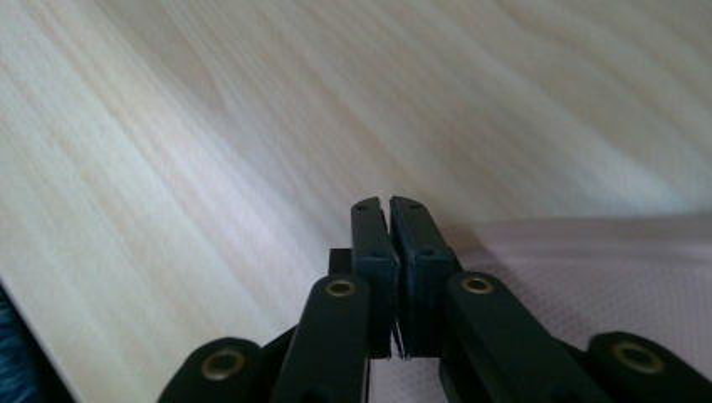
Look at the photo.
Of the spot at (27, 350) and the pink slipper at pixel (605, 277), which has the smaller depth?
Answer:
The pink slipper at pixel (605, 277) is closer.
Depth estimate for the spot at (252, 380), please.
Answer:
Roughly 5.3 centimetres.
From the camera, how far is the spot at (371, 106)?
Answer:
The camera is 14.2 centimetres from the spot at (371, 106).
I'm trying to figure out if the spot at (167, 71) or the spot at (534, 140) is closer to the camera. Which?
Answer:
It looks like the spot at (534, 140) is nearer.
Between the spot at (109, 217) and the spot at (627, 31), which is further from where the shot was taken?
Answer:
It would be the spot at (109, 217).
